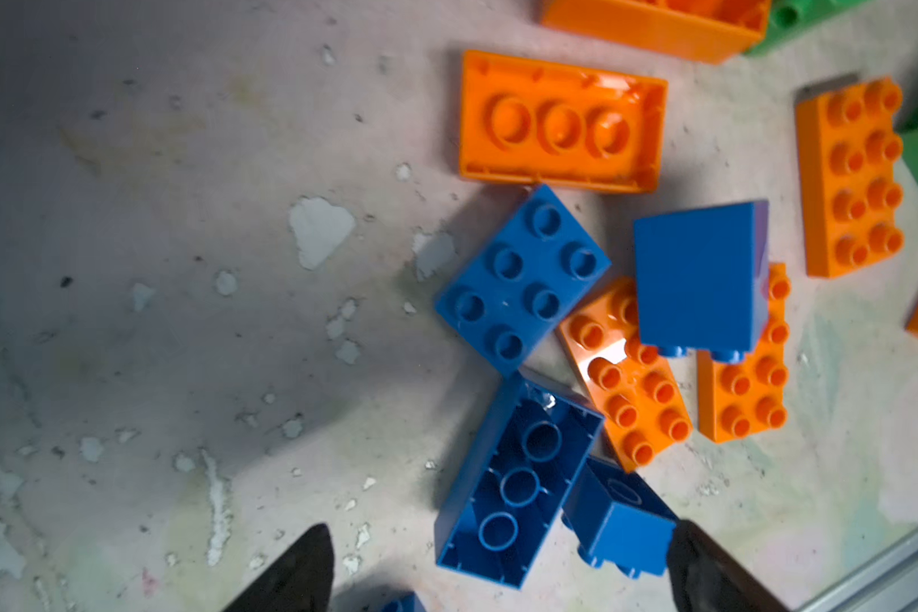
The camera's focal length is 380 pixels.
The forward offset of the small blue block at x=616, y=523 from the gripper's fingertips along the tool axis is 2cm.
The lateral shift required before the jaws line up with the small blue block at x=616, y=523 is 4cm to the right.
